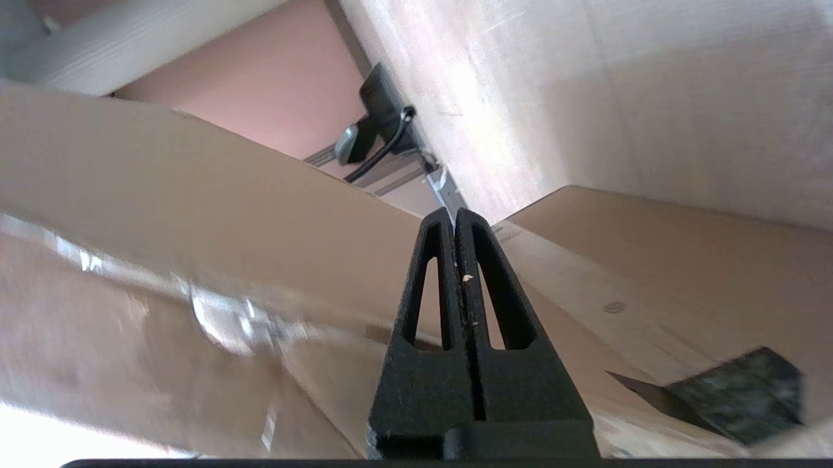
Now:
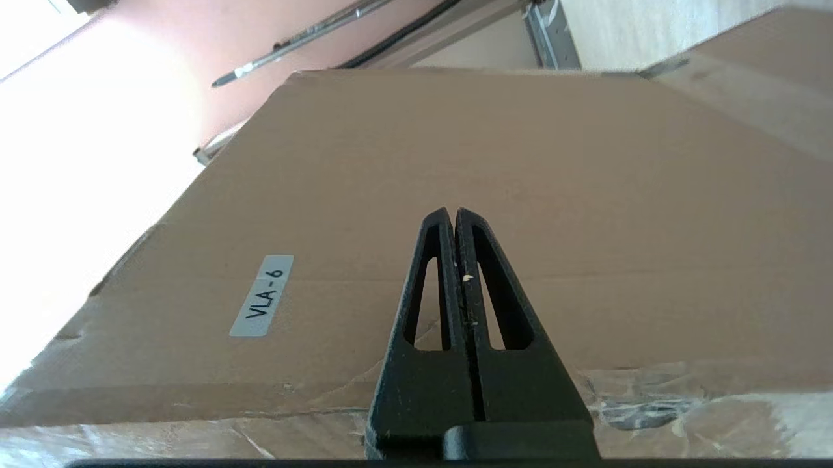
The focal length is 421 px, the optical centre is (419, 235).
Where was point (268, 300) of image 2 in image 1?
out of view
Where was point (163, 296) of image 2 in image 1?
out of view
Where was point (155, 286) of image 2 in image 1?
out of view
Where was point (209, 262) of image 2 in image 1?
out of view
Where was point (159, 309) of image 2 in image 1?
out of view
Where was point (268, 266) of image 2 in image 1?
out of view
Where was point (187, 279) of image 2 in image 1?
out of view
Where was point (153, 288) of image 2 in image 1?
out of view
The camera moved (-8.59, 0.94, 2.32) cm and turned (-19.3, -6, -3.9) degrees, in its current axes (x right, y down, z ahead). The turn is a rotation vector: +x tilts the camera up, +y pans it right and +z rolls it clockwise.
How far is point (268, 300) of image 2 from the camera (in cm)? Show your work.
Match in image 1: out of view, so can't triangulate
Estimated depth: about 15.1 cm
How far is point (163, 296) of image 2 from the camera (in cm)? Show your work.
Match in image 1: out of view, so can't triangulate
Estimated depth: about 15.1 cm
